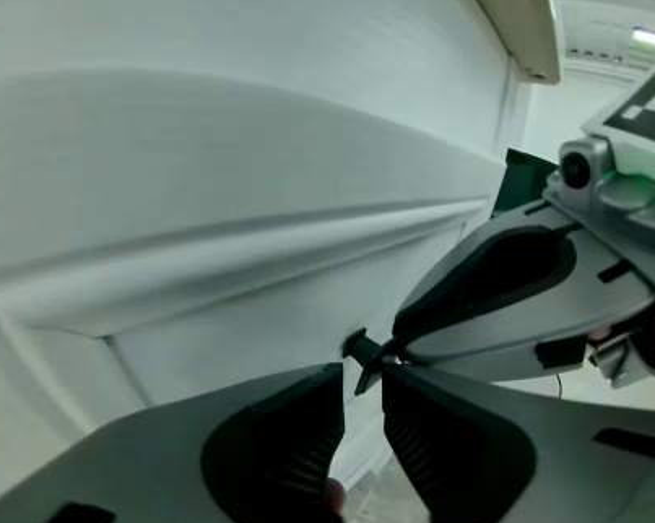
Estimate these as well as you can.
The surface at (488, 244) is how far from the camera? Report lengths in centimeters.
Around 10.2 centimeters
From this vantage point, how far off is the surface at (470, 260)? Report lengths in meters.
Around 0.102 meters
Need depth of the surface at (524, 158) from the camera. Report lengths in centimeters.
Around 27.2 centimeters
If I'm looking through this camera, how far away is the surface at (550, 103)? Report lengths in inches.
Around 87.5 inches
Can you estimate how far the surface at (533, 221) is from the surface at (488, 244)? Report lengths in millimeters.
Around 26 millimeters
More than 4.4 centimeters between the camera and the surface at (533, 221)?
Yes
